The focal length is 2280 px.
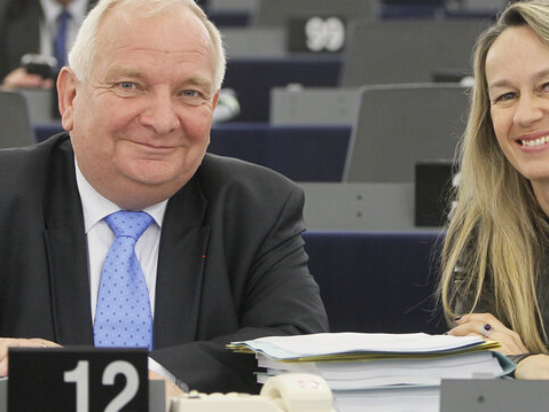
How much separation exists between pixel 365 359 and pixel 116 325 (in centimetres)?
67

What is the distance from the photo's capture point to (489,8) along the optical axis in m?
11.1

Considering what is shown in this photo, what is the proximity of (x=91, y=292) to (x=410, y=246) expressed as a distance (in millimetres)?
1070

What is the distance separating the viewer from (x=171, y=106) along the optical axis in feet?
11.4

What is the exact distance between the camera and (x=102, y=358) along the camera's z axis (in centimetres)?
260

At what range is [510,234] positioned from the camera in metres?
3.80

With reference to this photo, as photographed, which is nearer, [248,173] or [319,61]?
[248,173]

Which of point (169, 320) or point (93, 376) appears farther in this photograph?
point (169, 320)

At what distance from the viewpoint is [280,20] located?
33.6 ft

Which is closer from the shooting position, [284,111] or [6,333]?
[6,333]

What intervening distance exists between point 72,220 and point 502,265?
2.37 feet

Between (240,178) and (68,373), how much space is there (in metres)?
1.19

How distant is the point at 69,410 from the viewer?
260 cm

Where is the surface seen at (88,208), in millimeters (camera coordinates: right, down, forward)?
(-295, 4, 3626)

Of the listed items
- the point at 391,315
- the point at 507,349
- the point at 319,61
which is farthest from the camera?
the point at 319,61

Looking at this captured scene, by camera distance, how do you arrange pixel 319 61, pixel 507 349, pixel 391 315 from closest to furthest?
pixel 507 349
pixel 391 315
pixel 319 61

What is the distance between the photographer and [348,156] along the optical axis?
562 centimetres

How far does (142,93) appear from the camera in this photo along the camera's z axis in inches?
137

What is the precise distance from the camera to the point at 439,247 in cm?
446

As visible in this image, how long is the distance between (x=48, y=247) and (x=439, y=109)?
7.10 ft

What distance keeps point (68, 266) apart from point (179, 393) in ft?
2.16

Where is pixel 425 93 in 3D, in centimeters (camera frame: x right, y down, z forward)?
(37, -27, 555)

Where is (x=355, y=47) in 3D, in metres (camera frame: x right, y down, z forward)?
(0.27, -0.52, 7.51)
